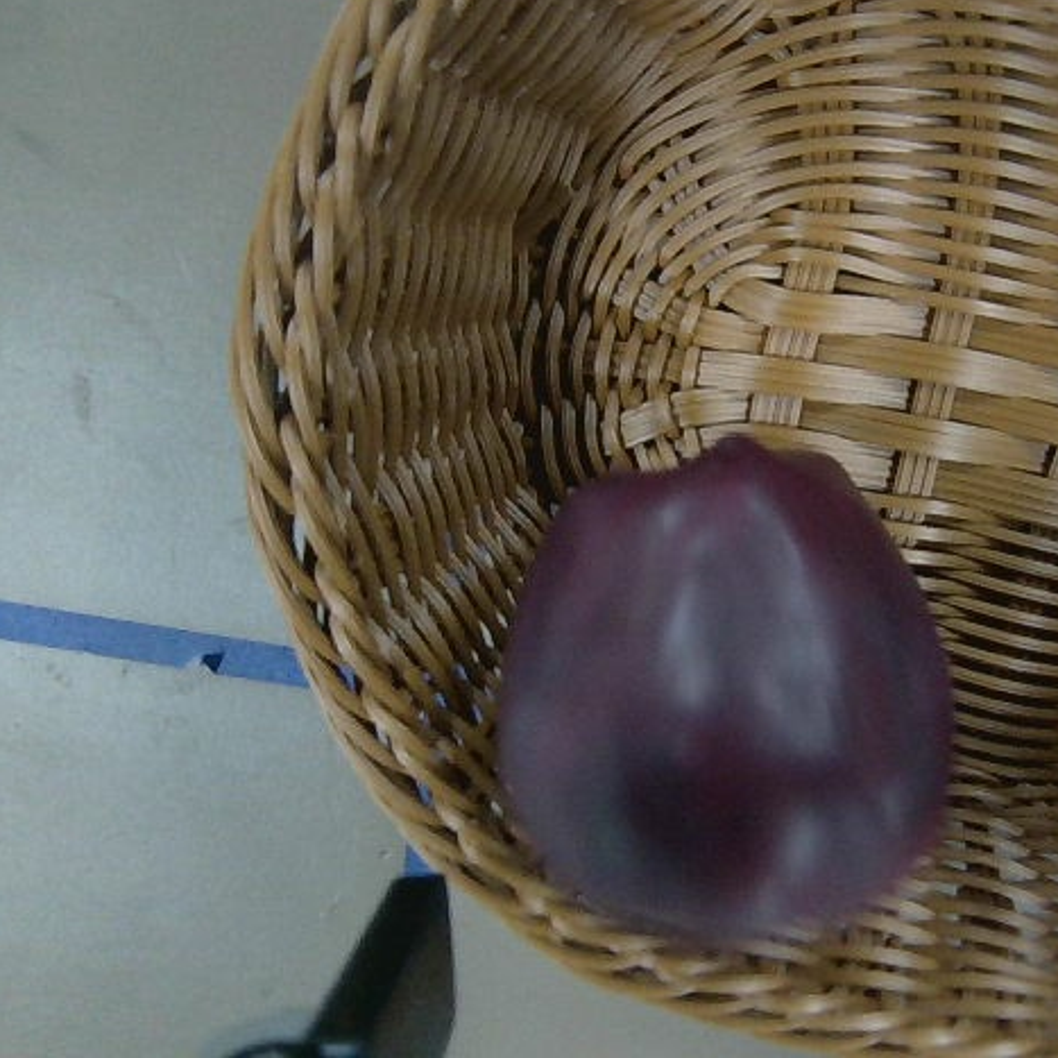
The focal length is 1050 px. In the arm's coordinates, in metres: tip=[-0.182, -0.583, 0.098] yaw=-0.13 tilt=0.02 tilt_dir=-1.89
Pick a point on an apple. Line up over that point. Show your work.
Apple: pixel (723, 717)
Where the gripper would land: (758, 849)
Offset right in the picture ≈ -0.006 m
Offset up in the picture ≈ 0.023 m
Picture right, in the arm's axes = (cos(yaw), sin(yaw)) = (cos(-0.13), sin(-0.13)) = (0.992, -0.130)
Picture up, in the arm's axes = (-sin(yaw), cos(yaw)) = (0.130, 0.992)
Move = offset right * picture right + offset up * picture up = -0.006 * (0.992, -0.130) + 0.023 * (0.130, 0.992) = (-0.003, 0.024) m
New position = tip + move = (-0.182, -0.583) + (-0.003, 0.024) = (-0.185, -0.559) m
Length of the move = sqrt((-0.003)^2 + 0.024^2) = 0.024 m
Lined up already (within 0.02 m)? 0.024 >= 0.02, so no
